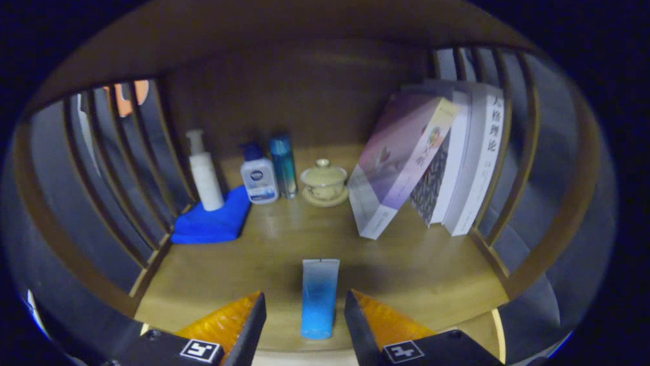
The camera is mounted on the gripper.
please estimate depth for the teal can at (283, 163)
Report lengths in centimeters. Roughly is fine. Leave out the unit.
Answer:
37
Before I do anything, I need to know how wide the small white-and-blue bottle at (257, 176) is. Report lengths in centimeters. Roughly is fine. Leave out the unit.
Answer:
6
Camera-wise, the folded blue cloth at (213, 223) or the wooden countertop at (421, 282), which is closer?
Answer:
wooden countertop
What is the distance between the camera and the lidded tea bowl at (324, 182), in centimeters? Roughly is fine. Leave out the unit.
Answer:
34
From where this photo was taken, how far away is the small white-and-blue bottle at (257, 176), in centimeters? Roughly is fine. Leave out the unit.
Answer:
36
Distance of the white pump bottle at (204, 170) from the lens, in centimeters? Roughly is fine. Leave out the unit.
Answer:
35
